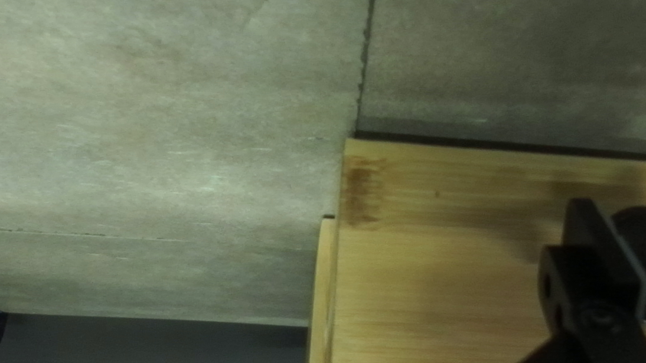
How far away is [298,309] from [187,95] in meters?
0.374

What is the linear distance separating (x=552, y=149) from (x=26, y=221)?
257mm

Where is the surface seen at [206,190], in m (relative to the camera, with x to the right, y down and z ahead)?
(-0.048, 0.004, 0.273)

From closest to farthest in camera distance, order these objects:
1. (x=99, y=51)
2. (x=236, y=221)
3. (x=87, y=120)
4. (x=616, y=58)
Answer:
1. (x=616, y=58)
2. (x=99, y=51)
3. (x=87, y=120)
4. (x=236, y=221)

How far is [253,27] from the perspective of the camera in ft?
0.517

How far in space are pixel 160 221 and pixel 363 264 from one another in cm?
17.2

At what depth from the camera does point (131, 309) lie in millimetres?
587

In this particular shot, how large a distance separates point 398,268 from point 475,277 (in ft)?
0.071

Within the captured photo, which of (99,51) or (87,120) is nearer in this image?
(99,51)

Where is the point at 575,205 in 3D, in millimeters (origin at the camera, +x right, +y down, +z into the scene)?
(59, 5, 143)

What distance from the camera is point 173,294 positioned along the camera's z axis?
19.98 inches

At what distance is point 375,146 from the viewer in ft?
0.591

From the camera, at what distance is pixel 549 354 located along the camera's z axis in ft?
0.352

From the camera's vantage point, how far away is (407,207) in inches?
6.87

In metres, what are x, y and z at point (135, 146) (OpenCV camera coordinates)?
(-0.065, -0.012, 0.234)

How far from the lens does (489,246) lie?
173 millimetres

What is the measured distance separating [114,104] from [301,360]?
1.613 feet

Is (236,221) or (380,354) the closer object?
(380,354)

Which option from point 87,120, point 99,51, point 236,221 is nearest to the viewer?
point 99,51

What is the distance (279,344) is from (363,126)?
48.8 centimetres

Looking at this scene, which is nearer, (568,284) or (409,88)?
(568,284)

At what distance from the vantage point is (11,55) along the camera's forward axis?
0.181 meters

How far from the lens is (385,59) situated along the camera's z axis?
0.166m
